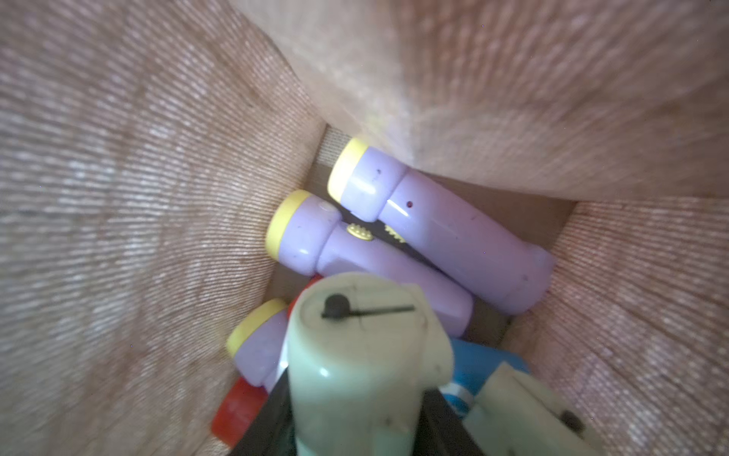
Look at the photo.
What's the z-distance of point (652, 330) from the camera?
Answer: In camera coordinates, point (652, 330) has a depth of 82 millimeters.
What's the depth of point (397, 40) in this frame?
Answer: Looking through the camera, point (397, 40) is about 48 millimeters away.
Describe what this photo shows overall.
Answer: The camera looks down into a container with beige, woven fabric sides. Several purple torches with yellow rims lie at the bottom, with some partly hidden red and blue items near them. Pale gripper fingers reach in from the lower edge and block part of the view.
When you look at this picture and think about how far things are from the camera, which would you say is nearer, the spot at pixel (237, 411) or point (57, 205)?
Answer: In the comparison between the spot at pixel (237, 411) and point (57, 205), the closer to the camera is point (57, 205).
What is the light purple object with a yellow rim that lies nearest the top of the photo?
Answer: A torch (flashlight)
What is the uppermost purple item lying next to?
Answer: It is lying next to another purple torch with a yellow rim.
